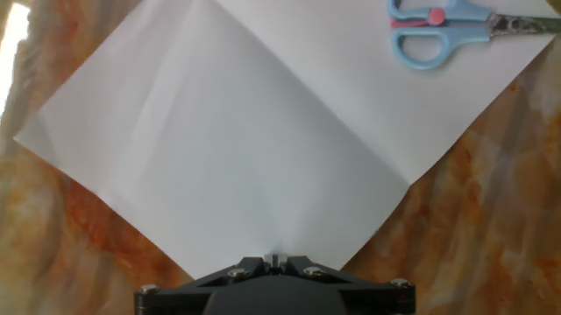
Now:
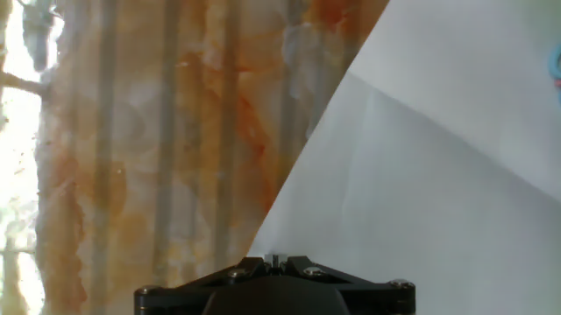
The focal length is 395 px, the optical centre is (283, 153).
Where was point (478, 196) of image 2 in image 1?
[287, 124]
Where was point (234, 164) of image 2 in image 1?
[47, 37]
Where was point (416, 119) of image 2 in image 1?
[240, 31]
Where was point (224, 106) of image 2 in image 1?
out of view
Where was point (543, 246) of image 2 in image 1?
[346, 191]
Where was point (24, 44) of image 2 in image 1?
out of view
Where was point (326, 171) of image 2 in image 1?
[139, 64]
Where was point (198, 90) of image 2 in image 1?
out of view
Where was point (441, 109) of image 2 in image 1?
[267, 27]
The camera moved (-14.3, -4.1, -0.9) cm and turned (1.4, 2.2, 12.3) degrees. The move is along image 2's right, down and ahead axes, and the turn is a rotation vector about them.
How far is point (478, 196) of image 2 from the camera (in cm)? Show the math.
Same point in image 1: (287, 124)
Lens distortion: small
With the camera's turn undone = (287, 124) rotated by (-1.4, -2.2, -12.3) degrees = (267, 135)
Disparity in x = 267 - 478 = -211 px
Pixels from centre = 267 - 283 = -16 px
Depth = (focal length * move right - pixels from centre * move ahead) / disparity = (395 * (-14.3) - (-16) * (-0.9)) / (-211) = (-5648.5 - 14.4) / (-211) = -5662.9 / (-211) = 26.8 cm
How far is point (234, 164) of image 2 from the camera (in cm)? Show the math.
Same point in image 1: (47, 37)
Lens distortion: small
With the camera's turn undone = (47, 37) rotated by (-1.4, -2.2, -12.3) degrees = (8, 100)
Disparity in x = 8 - 234 = -226 px
Pixels from centre = 8 - 283 = -275 px
Depth = (focal length * move right - pixels from centre * move ahead) / disparity = (395 * (-14.3) - (-275) * (-0.9)) / (-226) = (-5648.5 - 247.5) / (-226) = -5896 / (-226) = 26.1 cm
